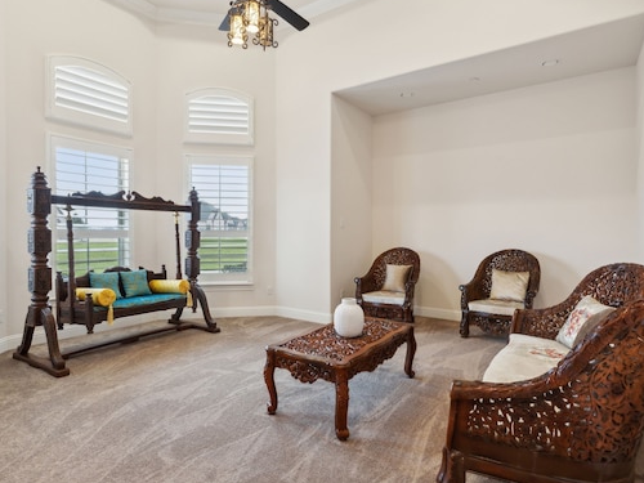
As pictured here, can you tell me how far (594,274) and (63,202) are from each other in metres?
4.67

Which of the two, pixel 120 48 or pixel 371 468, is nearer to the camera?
pixel 371 468

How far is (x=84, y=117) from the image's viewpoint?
4.41 m

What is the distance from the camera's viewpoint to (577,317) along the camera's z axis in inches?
105

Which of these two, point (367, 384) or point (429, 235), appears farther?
point (429, 235)

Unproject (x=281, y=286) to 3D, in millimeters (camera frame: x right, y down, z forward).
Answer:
(-585, 648, 5530)

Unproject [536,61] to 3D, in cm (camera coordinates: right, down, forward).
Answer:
(224, -189, 402)

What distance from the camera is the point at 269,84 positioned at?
5.48 metres

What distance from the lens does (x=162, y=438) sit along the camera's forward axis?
233 centimetres

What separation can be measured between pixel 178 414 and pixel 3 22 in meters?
4.19

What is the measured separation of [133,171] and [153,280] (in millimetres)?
1459

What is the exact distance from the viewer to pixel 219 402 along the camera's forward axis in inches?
111

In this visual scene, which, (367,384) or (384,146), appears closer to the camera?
(367,384)

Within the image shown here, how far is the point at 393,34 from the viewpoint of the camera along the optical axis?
4416 mm

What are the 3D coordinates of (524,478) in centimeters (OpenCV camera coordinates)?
(83, 97, 159)

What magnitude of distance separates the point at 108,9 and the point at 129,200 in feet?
8.19

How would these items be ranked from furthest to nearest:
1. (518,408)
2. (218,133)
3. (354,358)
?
(218,133), (354,358), (518,408)

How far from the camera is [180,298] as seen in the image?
14.4 ft

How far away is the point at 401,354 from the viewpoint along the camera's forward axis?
3814 mm

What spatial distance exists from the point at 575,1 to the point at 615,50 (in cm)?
80

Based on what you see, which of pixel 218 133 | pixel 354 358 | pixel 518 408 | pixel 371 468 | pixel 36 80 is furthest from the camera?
pixel 218 133

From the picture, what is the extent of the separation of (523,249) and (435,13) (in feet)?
9.61

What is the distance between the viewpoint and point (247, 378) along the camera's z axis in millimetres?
3279
